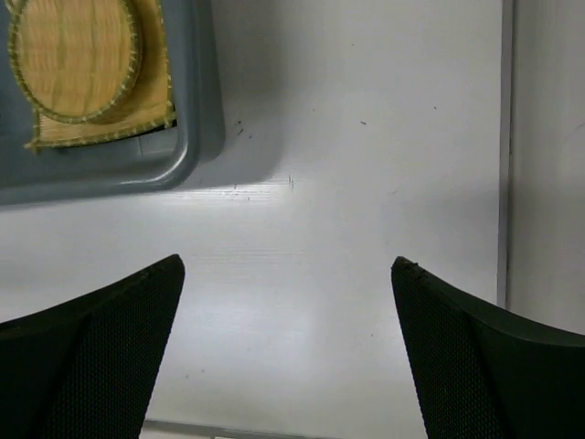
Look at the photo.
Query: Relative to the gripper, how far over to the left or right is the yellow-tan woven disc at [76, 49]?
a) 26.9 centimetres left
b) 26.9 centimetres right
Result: a
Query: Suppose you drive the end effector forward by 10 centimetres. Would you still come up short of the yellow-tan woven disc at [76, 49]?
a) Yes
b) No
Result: a
